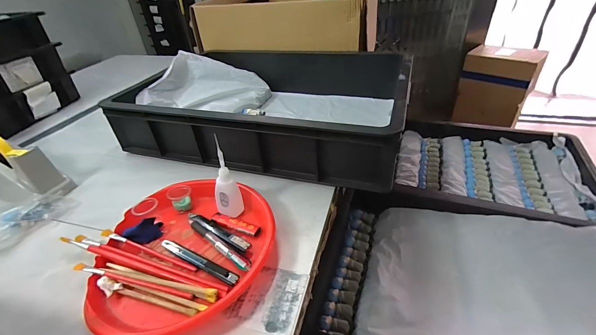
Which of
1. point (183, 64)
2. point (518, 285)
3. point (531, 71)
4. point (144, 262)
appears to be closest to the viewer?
point (144, 262)

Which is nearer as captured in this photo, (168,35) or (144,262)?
(144,262)

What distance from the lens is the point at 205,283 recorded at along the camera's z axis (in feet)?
1.179

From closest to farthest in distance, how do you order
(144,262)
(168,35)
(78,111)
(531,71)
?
1. (144,262)
2. (78,111)
3. (531,71)
4. (168,35)

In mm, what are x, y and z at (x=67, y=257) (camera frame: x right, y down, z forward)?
(-346, 136, 433)

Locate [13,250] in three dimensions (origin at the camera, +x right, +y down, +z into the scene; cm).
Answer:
(-43.7, 12.7, 44.3)

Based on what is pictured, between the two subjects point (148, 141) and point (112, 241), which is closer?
point (112, 241)

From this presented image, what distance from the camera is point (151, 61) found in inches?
48.50

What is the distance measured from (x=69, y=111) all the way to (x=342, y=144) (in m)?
0.891

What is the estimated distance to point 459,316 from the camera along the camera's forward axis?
522mm

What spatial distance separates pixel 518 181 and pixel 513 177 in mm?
17

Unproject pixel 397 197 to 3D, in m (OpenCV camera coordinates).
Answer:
(0.242, 0.072, 0.701)

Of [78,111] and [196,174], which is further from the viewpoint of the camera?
[78,111]

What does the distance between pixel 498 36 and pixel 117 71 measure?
2.605 m

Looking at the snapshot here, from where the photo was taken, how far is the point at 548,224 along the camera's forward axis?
58.4cm

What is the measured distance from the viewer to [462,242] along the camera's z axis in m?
0.618

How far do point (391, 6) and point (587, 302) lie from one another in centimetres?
170.4

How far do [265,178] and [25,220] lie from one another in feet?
1.305

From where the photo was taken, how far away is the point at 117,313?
334 mm

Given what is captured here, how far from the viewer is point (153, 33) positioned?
7.501 ft

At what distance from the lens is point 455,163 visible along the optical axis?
874 mm

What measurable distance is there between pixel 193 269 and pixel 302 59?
655mm

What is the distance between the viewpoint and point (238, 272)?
0.365 m
